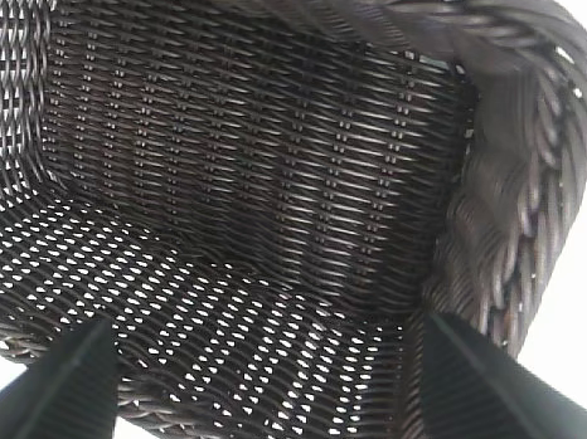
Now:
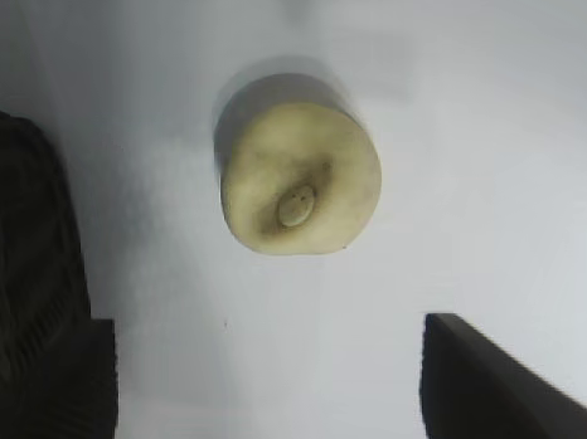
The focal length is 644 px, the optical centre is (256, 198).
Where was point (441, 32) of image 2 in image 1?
out of view
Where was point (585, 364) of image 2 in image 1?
out of view
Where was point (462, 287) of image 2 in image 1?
out of view
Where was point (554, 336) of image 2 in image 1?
out of view
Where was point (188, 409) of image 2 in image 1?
hidden
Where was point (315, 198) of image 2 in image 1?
out of view
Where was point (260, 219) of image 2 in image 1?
out of view
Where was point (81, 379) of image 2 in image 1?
on the gripper
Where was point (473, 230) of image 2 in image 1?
out of view
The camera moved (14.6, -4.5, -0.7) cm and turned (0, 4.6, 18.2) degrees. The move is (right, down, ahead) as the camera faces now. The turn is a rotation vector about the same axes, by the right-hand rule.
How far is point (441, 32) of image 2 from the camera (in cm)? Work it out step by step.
Match in image 1: out of view, so can't triangulate
Depth by eye ≈ 23.9 cm
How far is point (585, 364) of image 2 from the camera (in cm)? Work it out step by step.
Match in image 1: out of view, so can't triangulate
Depth by eye ≈ 25.6 cm
